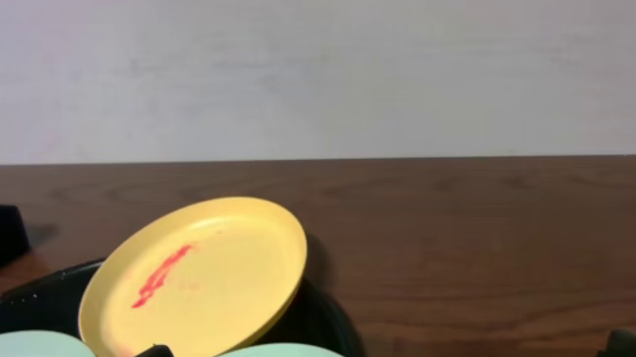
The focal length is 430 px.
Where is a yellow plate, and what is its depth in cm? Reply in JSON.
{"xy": [191, 288], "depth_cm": 35.2}
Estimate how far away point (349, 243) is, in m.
0.44
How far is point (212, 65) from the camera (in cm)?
56.6
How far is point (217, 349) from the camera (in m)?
0.30
